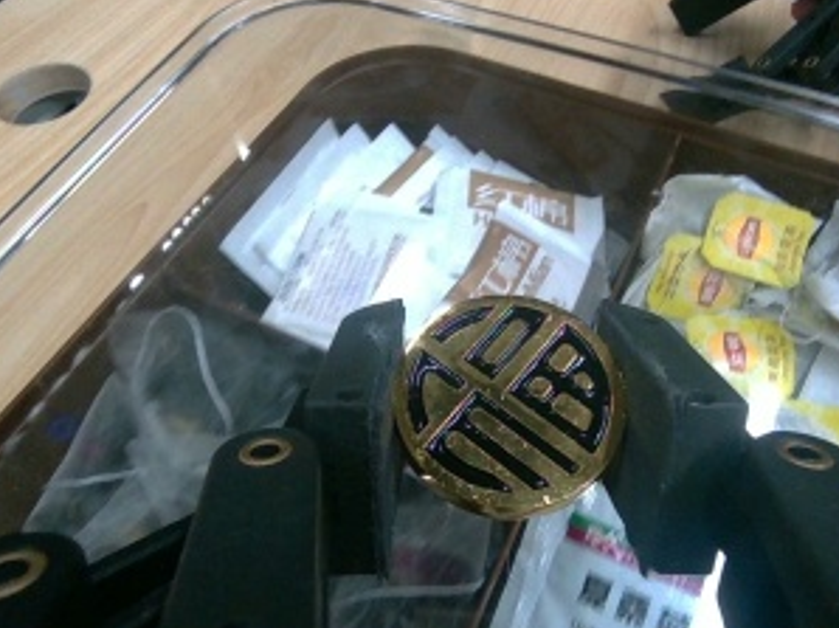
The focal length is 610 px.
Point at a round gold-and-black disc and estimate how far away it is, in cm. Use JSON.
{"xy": [508, 406], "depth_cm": 9.1}
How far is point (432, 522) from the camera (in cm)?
14.1
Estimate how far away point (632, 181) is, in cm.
23.0
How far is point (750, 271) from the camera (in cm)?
19.5
